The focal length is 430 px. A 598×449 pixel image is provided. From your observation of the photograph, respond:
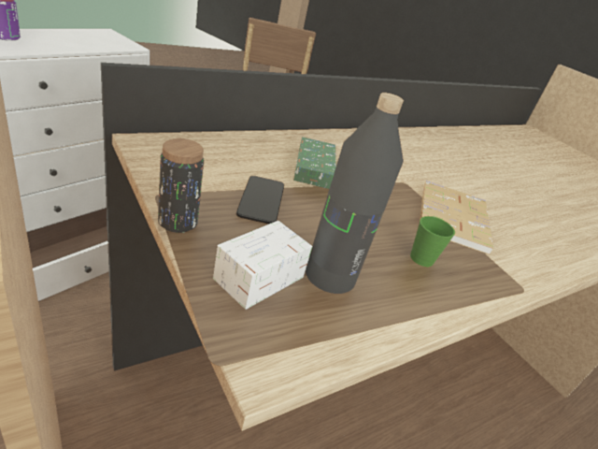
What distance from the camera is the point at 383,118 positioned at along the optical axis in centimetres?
56.0

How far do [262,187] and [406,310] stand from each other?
0.39 metres

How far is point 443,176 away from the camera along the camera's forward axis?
1178 millimetres

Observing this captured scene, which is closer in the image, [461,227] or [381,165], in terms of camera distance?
[381,165]

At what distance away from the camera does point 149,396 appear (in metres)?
1.45

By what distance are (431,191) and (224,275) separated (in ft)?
2.01

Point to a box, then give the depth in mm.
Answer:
[316, 163], 985 mm

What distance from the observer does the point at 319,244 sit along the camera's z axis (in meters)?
0.67

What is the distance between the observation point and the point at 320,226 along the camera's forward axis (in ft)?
2.19

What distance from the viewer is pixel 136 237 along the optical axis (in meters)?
1.21

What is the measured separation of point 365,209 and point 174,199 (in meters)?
0.30

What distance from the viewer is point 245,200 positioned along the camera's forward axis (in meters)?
0.85

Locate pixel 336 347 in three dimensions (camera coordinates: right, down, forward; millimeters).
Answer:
(53, 173, 608)

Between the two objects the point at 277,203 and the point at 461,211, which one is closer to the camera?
the point at 277,203

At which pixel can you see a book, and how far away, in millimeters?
(459, 215), 975 millimeters

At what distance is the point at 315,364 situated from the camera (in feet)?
1.89

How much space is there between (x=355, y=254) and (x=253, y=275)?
16.2 centimetres

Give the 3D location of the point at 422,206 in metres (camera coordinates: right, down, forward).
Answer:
(0.282, -0.042, 0.983)

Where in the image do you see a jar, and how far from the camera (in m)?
(179,184), 0.675 m
